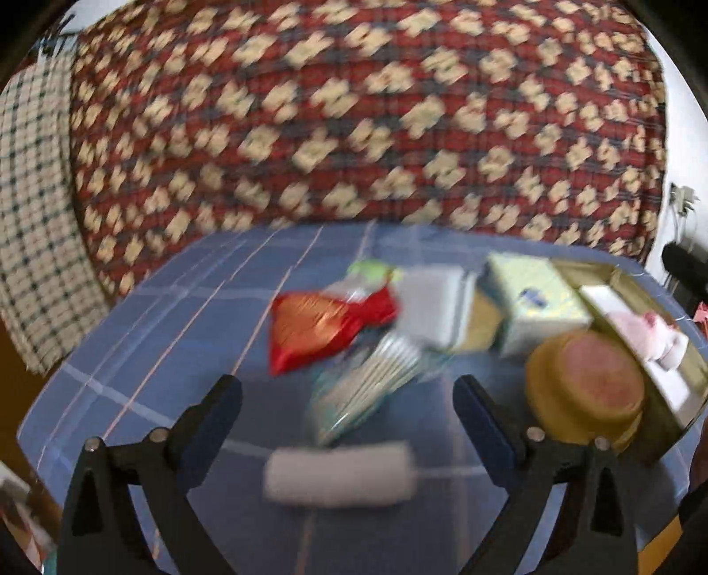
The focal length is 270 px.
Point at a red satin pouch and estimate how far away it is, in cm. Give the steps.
Location: (313, 326)
Endpoints: (270, 337), (392, 297)
Size in pixels = √((392 − 270)² + (337 − 297)²) = 128 px
True size ≈ 11.0 cm
Depth = focal length × true size / size in pixels = 270 × 11.0 / 128 = 23.2 cm
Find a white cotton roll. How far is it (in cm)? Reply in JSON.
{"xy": [370, 476], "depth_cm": 12.3}
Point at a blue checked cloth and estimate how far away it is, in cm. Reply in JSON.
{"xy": [193, 324], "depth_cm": 27.6}
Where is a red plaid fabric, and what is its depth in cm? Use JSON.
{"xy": [490, 116], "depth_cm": 35.8}
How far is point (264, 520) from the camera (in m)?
0.117
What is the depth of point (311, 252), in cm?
42.6
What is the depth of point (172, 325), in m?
0.274
